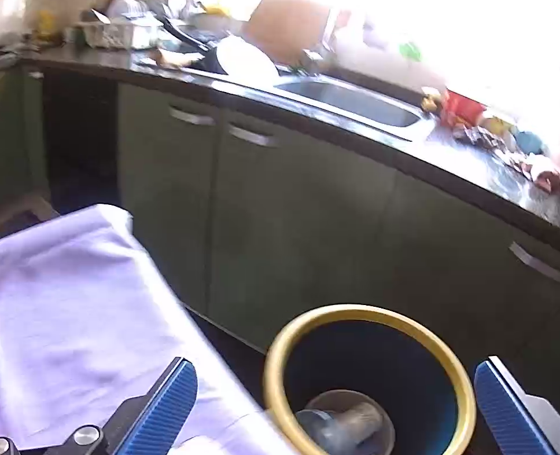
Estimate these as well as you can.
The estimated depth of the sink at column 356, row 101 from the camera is 101.5 cm.
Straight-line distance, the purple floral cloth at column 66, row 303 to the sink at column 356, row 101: 95.4 cm.
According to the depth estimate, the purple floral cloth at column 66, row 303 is 29.1 cm from the camera.
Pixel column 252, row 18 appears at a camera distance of 123.2 cm.
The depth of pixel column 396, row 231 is 68.4 cm.
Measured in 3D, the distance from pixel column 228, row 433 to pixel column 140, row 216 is 101.5 cm.
